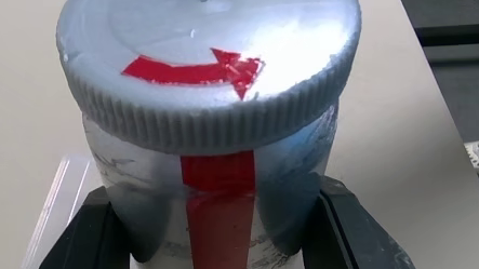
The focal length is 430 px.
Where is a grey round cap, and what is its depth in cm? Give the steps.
Location: (204, 45)
Edge pixels: (57, 44), (356, 44)
Size in pixels = 356 - 57 = 299 px
Real size ≈ 4.9 cm
Distance = focal length · real size / size in pixels = 430 · 4.9 / 299 = 7.0 cm
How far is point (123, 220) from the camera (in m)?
0.101
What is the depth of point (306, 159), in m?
0.079
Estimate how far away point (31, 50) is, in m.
0.386
